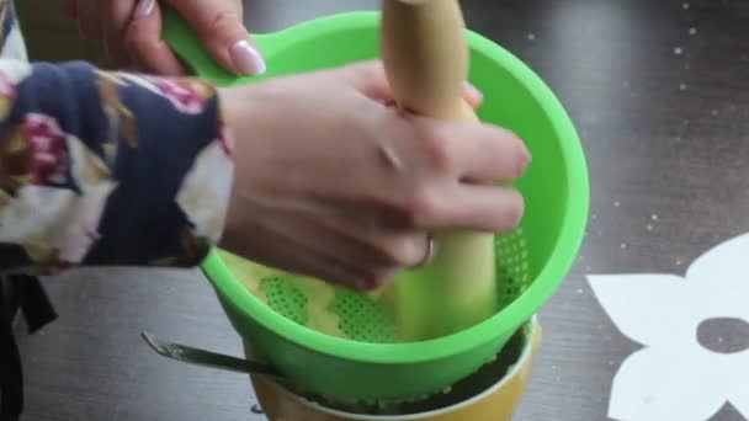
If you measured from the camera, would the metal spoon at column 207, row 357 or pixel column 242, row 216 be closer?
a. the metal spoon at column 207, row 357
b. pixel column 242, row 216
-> b. pixel column 242, row 216
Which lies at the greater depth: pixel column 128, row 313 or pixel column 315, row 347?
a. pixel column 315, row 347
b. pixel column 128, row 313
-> b. pixel column 128, row 313
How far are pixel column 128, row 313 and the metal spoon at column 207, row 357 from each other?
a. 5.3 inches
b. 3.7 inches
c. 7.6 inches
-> c. 7.6 inches
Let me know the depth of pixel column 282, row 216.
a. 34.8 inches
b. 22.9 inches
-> b. 22.9 inches
